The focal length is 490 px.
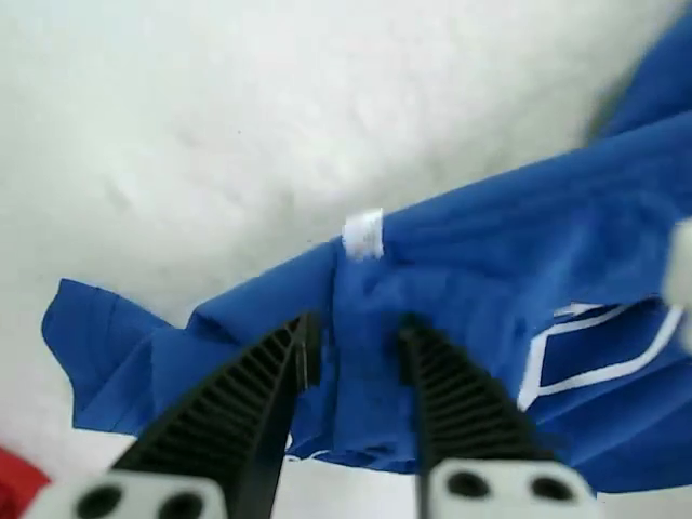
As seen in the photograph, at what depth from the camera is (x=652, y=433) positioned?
17.0 centimetres

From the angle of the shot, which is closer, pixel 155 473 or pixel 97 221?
pixel 155 473

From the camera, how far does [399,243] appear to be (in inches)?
5.57

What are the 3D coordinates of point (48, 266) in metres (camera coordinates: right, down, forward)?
(-0.108, 0.003, 0.178)

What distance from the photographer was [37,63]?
157mm

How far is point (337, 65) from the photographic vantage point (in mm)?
155

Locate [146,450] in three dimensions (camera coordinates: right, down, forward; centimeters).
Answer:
(-3.4, 3.2, 8.3)

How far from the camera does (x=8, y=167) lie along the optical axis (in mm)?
168

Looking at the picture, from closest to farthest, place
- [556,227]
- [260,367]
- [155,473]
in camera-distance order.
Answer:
[155,473], [260,367], [556,227]

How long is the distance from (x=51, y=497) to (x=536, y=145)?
15.5 cm

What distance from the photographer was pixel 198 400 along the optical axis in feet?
0.31

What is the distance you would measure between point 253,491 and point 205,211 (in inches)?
4.25

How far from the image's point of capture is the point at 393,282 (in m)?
0.14

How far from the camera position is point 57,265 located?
0.18 metres

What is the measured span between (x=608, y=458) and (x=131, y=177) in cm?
19.5

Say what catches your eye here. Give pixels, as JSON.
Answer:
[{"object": "blue shirt", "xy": [519, 250]}]

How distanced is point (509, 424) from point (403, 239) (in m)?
0.07

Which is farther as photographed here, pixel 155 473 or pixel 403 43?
pixel 403 43
